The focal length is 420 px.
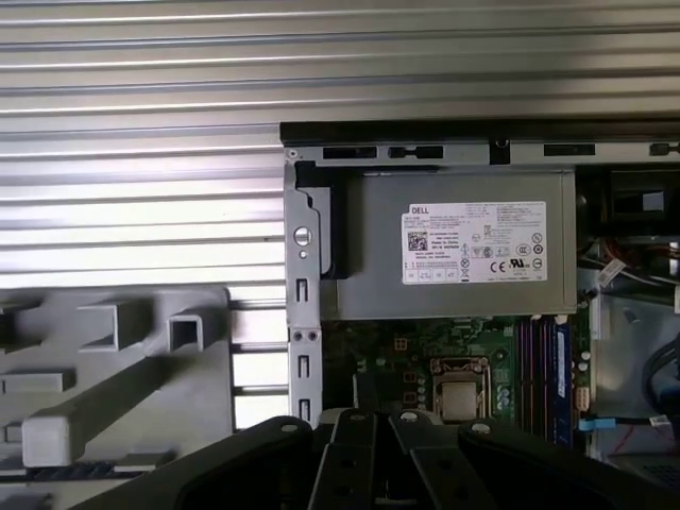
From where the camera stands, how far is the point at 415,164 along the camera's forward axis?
0.213 meters

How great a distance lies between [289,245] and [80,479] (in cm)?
31.3

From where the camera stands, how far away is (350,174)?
8.58 inches

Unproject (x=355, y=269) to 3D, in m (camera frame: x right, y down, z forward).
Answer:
(0.008, 0.005, 0.224)

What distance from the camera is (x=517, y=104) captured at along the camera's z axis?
0.370 m

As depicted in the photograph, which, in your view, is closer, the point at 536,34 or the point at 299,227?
the point at 299,227

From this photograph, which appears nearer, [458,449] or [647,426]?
[458,449]

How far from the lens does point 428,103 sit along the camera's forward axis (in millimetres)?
371

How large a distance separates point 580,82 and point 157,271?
414 millimetres

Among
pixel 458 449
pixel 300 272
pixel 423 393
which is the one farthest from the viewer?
pixel 423 393

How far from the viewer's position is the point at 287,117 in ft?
1.224

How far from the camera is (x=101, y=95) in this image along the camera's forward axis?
0.374 metres

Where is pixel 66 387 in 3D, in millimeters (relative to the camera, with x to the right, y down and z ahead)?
(-244, 113, 369)

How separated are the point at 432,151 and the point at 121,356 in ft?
1.065

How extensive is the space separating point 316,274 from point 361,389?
0.074m

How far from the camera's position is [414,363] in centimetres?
36.9

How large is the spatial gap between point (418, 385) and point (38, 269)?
0.359 metres

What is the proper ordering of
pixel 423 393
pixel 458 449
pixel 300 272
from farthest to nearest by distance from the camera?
pixel 423 393, pixel 300 272, pixel 458 449

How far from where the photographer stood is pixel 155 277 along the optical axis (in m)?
0.379

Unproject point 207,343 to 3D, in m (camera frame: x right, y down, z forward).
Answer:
(-0.111, 0.070, 0.349)

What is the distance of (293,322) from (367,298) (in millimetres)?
42

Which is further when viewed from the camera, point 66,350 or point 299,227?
point 66,350

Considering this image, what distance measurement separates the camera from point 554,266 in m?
0.225
